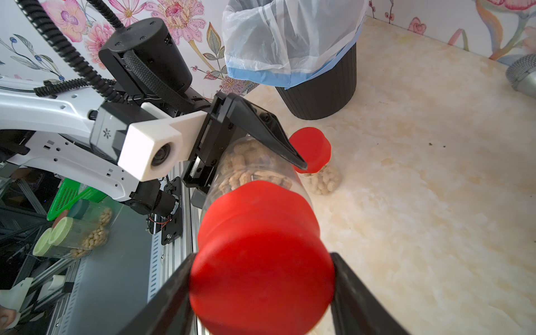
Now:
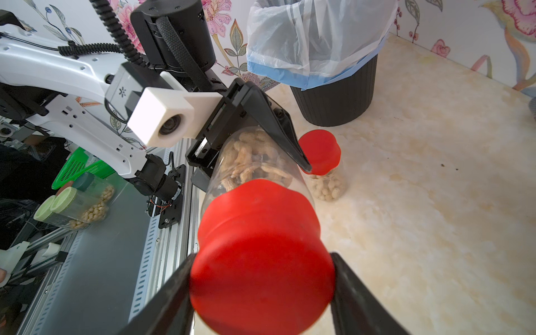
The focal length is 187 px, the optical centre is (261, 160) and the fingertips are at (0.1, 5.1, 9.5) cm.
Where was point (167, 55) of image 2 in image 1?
[142, 85]
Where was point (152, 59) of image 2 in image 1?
[129, 90]
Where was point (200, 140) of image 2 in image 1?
[193, 161]
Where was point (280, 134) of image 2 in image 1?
[270, 139]
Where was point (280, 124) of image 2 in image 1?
[268, 129]
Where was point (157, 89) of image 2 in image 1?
[142, 123]
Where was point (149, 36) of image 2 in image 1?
[121, 69]
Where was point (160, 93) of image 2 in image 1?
[146, 127]
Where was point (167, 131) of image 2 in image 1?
[159, 162]
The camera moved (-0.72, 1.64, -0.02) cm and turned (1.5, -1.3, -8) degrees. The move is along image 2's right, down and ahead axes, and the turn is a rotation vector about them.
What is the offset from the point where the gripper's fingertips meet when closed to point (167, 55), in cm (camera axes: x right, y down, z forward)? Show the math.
In image 1: (142, 85)
Lens distortion: small, but non-square pixels can throw off triangulation
Depth ~ 17.9 cm
Right of the camera ~ -9.0 cm
Down from the camera ~ -9.4 cm
Offset = (right, down, depth) - fingertips = (-9.0, -9.4, 17.9) - (0.1, 5.1, 9.5) = (-9.1, -14.5, 8.4) cm
If I closed now, would that point be between the fingertips? no
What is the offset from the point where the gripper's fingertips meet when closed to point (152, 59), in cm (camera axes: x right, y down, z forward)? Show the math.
In image 1: (129, 90)
Lens distortion: small, but non-square pixels can throw off triangulation
Depth ~ 18.4 cm
Right of the camera ~ -10.8 cm
Down from the camera ~ -9.3 cm
Offset = (right, down, depth) - fingertips = (-10.8, -9.3, 18.4) - (0.1, 5.1, 9.5) = (-10.9, -14.4, 8.9) cm
If I closed now, would that point be between the fingertips? no
